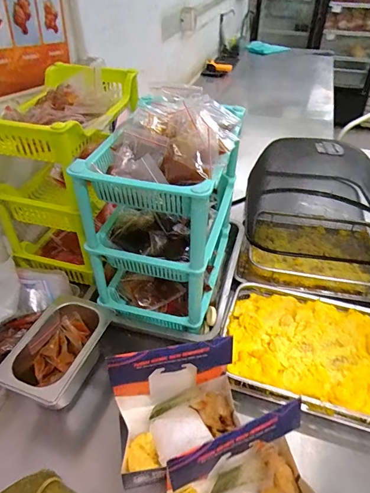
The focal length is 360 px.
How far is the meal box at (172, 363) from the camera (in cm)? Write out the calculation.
Edge pixels: (164, 347), (164, 479)
Actual span ≈ 18.6 cm
Span in the image = 479 − 347 = 132 px
Distance from the camera = focal length × actual span / span in the image = 360 × 18.6 / 132 = 50.7 cm
